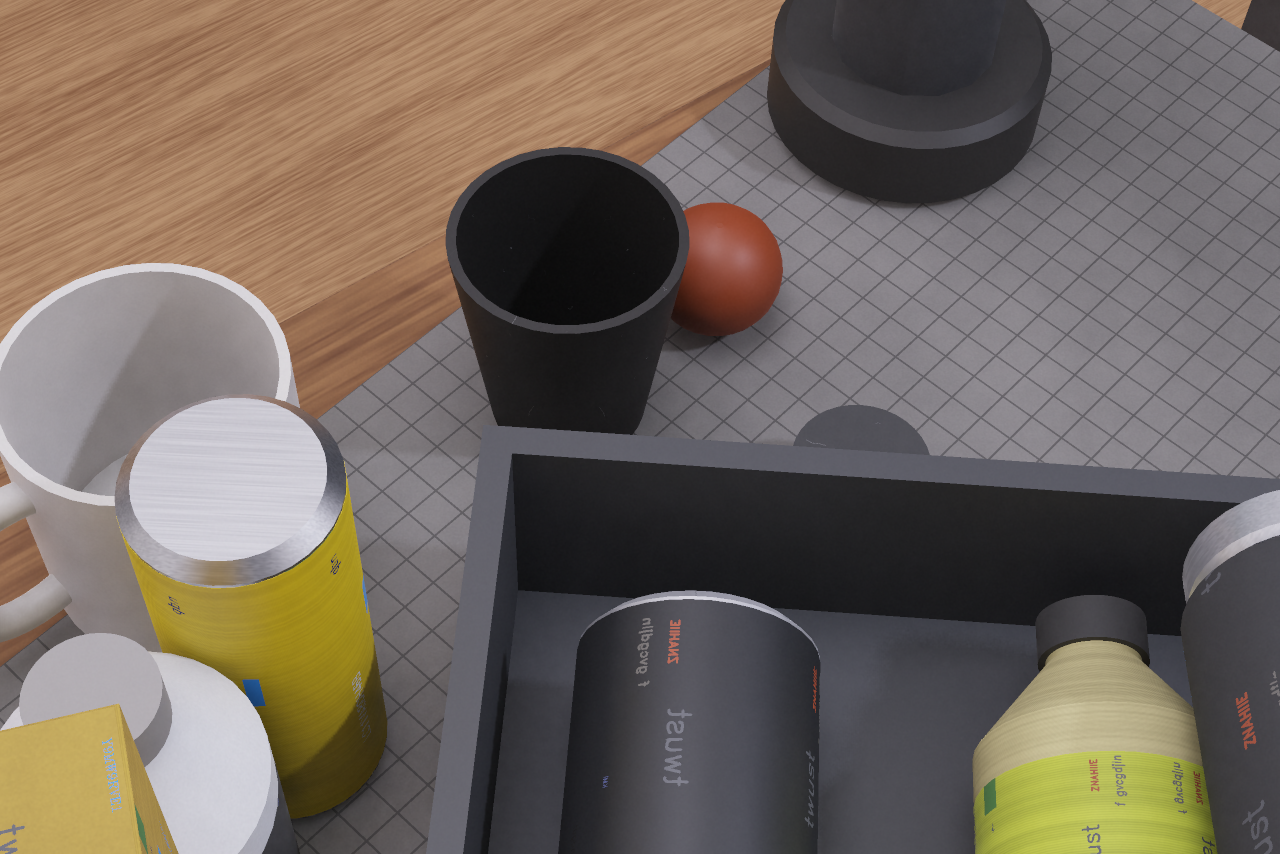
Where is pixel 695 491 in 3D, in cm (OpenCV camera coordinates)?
(1.5, 1.8, 55.2)

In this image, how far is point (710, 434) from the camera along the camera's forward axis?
2.097ft

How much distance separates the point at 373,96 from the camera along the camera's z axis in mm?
1912

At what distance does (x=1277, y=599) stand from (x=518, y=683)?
215mm

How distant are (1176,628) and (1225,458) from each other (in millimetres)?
71

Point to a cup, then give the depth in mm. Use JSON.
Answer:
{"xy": [567, 271], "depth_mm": 633}

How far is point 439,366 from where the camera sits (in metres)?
0.652

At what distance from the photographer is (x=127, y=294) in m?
0.570

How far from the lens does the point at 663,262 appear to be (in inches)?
23.70

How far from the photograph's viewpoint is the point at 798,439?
1.992 ft

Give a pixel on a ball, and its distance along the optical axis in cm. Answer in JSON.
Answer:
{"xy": [727, 270], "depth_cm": 62.9}

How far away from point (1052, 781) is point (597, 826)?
11.3 cm

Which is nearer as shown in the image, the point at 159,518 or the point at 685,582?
the point at 159,518

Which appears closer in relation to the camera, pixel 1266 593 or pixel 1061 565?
pixel 1266 593

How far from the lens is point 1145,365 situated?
660mm

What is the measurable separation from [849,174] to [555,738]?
0.750ft

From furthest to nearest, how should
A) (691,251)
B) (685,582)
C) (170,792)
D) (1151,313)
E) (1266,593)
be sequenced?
(1151,313) → (691,251) → (685,582) → (1266,593) → (170,792)

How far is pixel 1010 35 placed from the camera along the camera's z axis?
0.696 m

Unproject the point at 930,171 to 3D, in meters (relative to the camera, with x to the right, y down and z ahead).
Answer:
(0.097, -0.086, 0.679)
